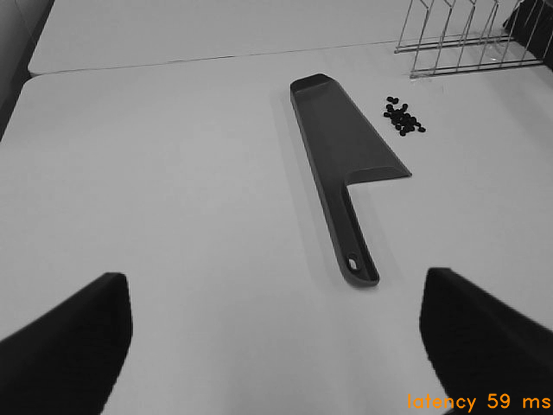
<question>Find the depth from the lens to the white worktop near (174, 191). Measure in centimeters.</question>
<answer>47.7</answer>
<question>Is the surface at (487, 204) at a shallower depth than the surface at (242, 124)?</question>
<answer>yes</answer>
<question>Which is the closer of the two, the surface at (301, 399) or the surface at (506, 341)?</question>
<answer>surface at (506, 341)</answer>
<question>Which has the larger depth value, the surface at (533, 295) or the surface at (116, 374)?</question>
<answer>surface at (533, 295)</answer>
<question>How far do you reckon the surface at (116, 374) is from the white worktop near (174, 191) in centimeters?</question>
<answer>37.5</answer>
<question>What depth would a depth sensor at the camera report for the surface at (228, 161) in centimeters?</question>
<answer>50.8</answer>
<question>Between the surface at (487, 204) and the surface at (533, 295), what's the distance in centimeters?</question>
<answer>10.8</answer>
